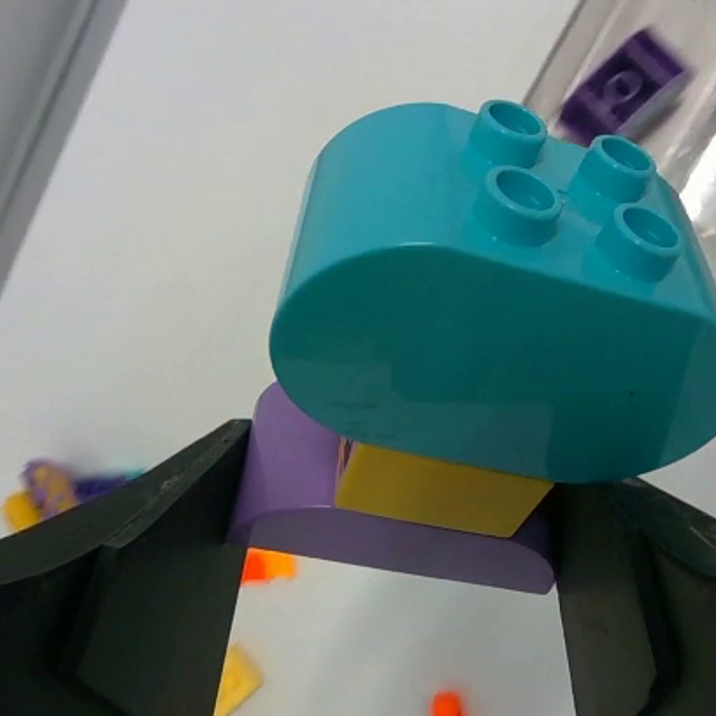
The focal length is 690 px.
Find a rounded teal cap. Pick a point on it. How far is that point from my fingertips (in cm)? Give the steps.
Where the fingertips would meet: at (397, 439), depth: about 14.9 cm
Rounded teal cap: at (508, 311), depth: about 7.9 cm
Ahead = object depth - fingertip depth = 7.9 - 14.9 = -7.0 cm
Right of the fingertips: about 1.6 cm
Down from the fingertips: about -2.2 cm
Distance = sqrt(ahead^2 + right^2 + down^2) = sqrt((-7.0)^2 + 1.6^2 + (-2.2)^2) = 7.5 cm
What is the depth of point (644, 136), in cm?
36.5
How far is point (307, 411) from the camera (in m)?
0.093
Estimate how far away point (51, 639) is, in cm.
6.9
